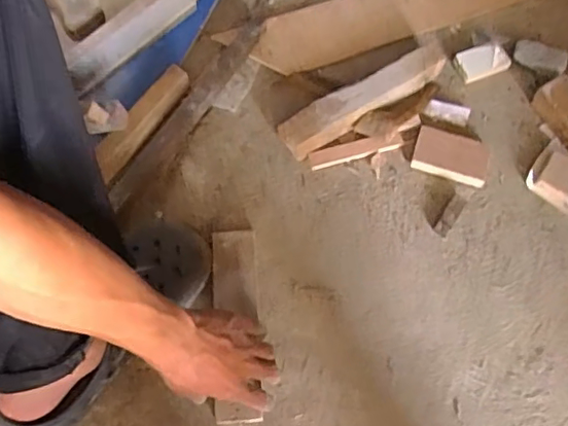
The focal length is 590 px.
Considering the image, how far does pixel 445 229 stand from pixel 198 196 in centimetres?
31.3

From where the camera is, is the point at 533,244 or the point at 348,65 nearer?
the point at 533,244

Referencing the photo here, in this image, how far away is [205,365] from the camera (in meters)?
0.529

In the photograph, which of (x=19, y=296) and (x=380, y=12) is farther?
(x=380, y=12)

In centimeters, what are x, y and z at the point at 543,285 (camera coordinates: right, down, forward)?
(31.6, 8.8, 70.9)

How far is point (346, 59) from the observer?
0.827 meters

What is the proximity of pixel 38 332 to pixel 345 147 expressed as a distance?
0.440 metres

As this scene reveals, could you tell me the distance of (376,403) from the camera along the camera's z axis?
0.656 metres

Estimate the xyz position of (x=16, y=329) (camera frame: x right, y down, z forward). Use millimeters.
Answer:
(-216, 94, 477)

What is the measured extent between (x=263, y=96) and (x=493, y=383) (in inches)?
18.18

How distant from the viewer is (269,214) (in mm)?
740

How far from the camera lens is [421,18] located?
86.4 cm

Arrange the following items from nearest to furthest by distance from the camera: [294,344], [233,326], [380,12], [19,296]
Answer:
[19,296] → [233,326] → [294,344] → [380,12]

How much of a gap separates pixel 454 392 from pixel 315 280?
7.97 inches

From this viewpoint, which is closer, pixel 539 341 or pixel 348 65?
pixel 539 341

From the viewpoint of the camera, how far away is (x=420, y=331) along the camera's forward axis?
688 mm

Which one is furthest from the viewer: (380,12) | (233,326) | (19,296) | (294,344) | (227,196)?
(380,12)

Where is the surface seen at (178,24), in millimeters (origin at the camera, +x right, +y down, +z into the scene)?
(-148, -266, 827)

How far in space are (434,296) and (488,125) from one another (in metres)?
0.255

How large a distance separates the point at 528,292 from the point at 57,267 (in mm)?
566

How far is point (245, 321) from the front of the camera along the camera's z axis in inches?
23.17

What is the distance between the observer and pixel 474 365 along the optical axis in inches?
26.50

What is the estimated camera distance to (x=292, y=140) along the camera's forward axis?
0.736 metres
